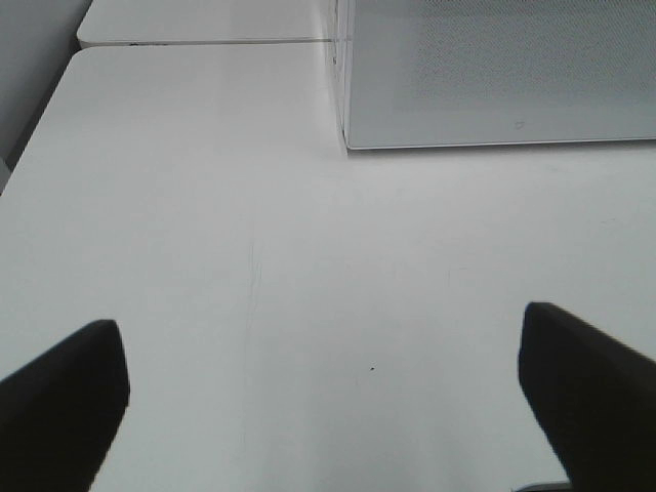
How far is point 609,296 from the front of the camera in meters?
0.43

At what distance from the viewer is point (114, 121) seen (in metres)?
0.58

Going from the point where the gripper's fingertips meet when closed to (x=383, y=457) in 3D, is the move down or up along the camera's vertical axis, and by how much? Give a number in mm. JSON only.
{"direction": "down", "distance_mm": 125}

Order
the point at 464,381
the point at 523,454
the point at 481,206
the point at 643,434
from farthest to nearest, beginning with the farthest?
the point at 481,206 → the point at 464,381 → the point at 523,454 → the point at 643,434

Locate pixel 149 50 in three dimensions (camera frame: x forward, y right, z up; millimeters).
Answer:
(685, -238, 233)

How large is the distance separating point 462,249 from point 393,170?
118 millimetres

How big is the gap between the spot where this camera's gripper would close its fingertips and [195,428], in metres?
0.27

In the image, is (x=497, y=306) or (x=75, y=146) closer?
(x=497, y=306)

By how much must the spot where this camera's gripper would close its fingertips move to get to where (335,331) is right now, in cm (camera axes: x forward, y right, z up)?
(28.4, 0.8, -5.5)

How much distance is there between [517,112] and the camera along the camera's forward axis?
0.51 meters

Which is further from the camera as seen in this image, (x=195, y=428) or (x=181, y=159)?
(x=181, y=159)

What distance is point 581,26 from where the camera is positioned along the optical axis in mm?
446

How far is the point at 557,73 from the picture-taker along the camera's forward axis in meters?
0.48

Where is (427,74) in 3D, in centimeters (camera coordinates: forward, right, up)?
(47.0, 9.4, 13.8)

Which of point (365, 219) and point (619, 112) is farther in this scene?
point (619, 112)

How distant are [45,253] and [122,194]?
8.9 centimetres

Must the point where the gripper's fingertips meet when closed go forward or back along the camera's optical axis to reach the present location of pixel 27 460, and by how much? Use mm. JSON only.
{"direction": "back", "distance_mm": 38}

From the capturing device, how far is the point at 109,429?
11.2 centimetres

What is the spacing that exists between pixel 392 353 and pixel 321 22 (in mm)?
526

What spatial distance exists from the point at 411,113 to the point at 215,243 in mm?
229

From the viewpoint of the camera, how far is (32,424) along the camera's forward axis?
8.5 centimetres

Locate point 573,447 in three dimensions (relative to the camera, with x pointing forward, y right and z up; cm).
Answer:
(10.1, 4.9, -4.4)

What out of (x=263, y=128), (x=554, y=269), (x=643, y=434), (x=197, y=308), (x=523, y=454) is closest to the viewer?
(x=643, y=434)

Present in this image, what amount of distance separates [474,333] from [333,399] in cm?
12.5

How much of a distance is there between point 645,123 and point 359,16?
329mm

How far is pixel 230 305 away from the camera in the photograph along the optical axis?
1.379 feet

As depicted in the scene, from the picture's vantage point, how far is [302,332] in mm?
404
